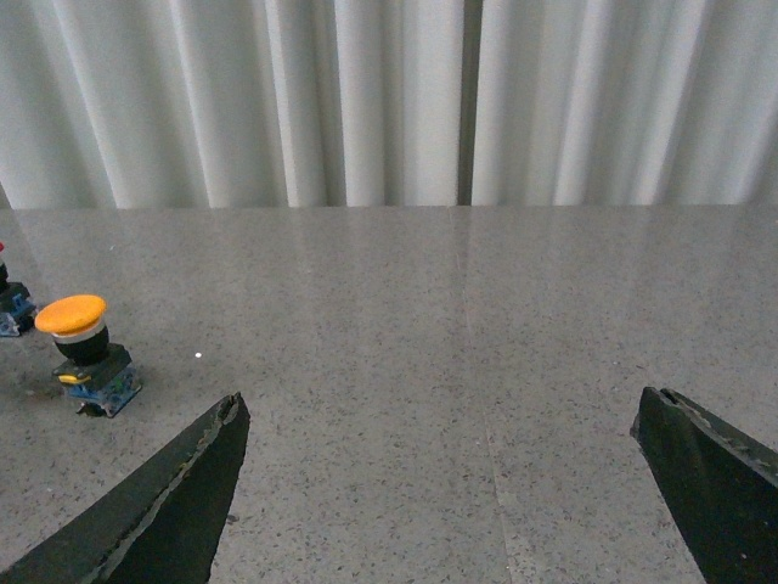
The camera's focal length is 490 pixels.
forward end effector travel left to the yellow button @ x=71, y=315 ... 174 mm
the yellow button @ x=71, y=315 sideways distance from gripper ... Left: 205 mm
